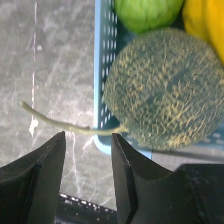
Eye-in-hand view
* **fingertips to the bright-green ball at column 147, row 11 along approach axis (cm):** 11.2
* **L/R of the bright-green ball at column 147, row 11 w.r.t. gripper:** right
